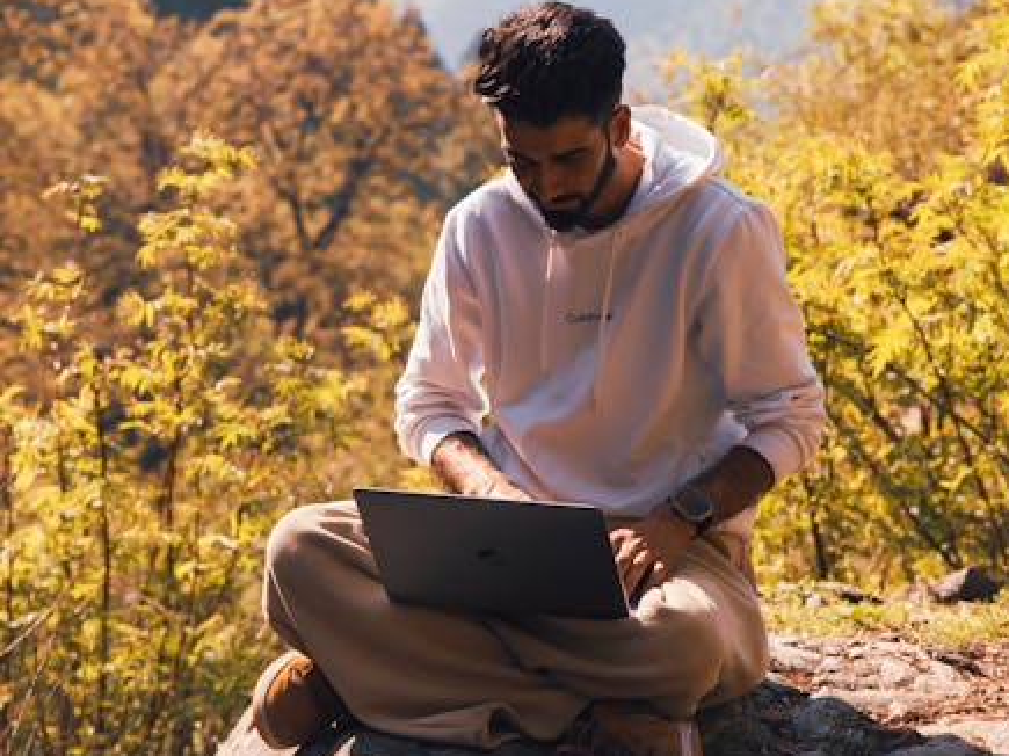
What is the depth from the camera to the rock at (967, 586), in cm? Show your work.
Edge pixels: (925, 592), (999, 584)
Real size parallel to the image plane ≈ 24.2 cm
Size in the image = √((999 - 925)² + (592 - 584)²) = 74 px
Focal length ≈ 1790 px
Depth = focal length × real size / size in the image = 1790 × 24.2 / 74 = 585.4 cm
